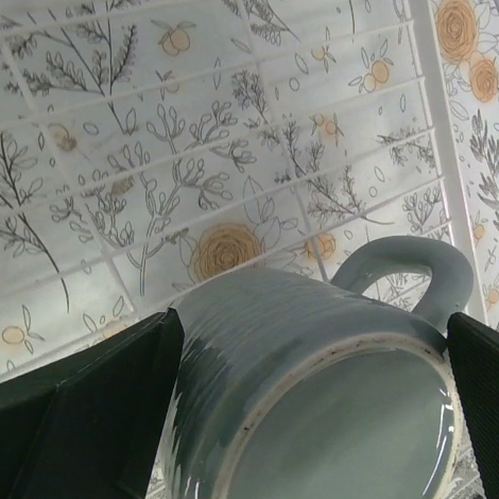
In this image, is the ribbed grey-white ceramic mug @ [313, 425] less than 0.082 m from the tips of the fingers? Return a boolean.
True
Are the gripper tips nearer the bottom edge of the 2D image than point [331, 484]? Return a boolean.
False
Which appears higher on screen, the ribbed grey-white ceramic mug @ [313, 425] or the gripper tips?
The gripper tips
